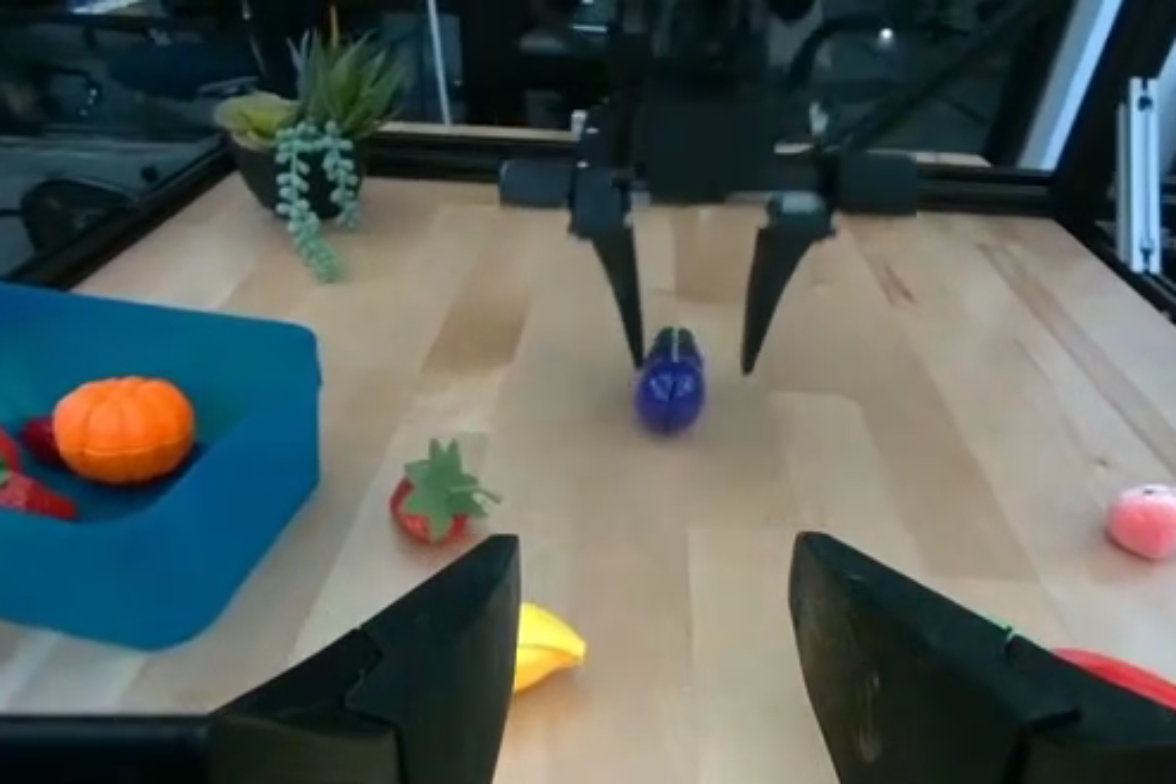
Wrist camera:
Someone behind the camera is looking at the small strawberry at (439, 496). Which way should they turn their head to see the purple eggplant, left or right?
Right.
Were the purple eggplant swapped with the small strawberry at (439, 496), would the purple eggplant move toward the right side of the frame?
No.
